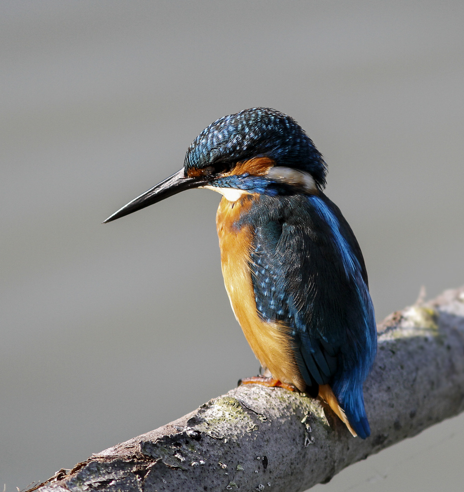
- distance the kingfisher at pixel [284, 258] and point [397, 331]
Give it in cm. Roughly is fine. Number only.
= 8
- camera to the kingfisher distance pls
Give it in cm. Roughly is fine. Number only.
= 28
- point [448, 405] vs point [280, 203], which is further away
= point [448, 405]
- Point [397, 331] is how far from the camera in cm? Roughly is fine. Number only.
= 34
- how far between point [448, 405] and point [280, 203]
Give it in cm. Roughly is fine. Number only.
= 12
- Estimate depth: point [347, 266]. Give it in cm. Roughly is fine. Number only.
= 29
